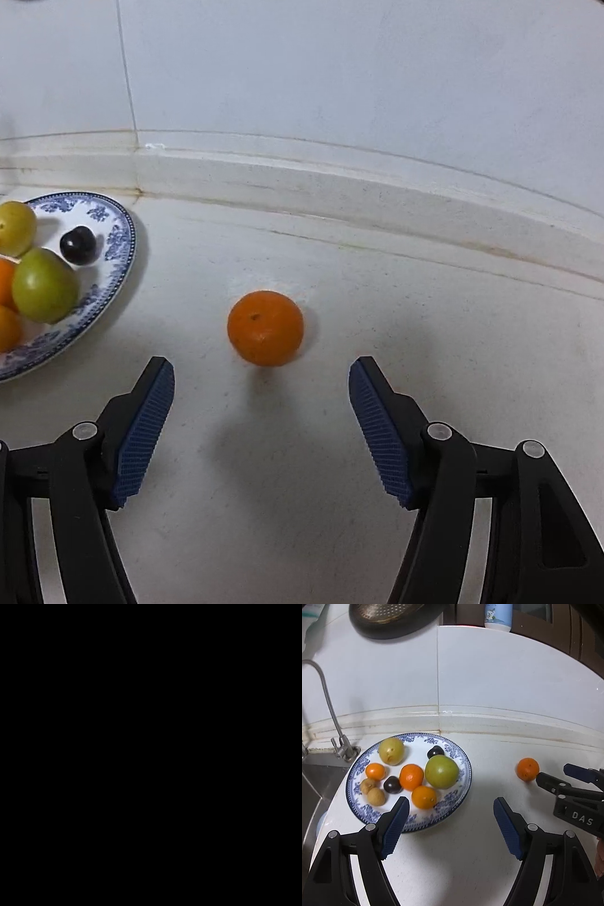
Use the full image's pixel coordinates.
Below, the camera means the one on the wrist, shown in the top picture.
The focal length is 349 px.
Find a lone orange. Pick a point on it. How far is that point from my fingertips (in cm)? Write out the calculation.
Where the fingertips would meet: pixel (264, 364), depth ≈ 12.9 cm
Lone orange: pixel (265, 327), depth ≈ 17.4 cm
Ahead = object depth - fingertip depth = 17.4 - 12.9 = 4.5 cm
Right of the fingertips ≈ 0.1 cm
Down from the fingertips ≈ -0.7 cm
Distance = √(ahead² + right² + down²) = √(4.5² + 0.1² + (-0.7)²) = 4.6 cm
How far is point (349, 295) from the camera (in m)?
0.229
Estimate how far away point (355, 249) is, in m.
0.263
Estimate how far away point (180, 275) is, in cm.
24.4
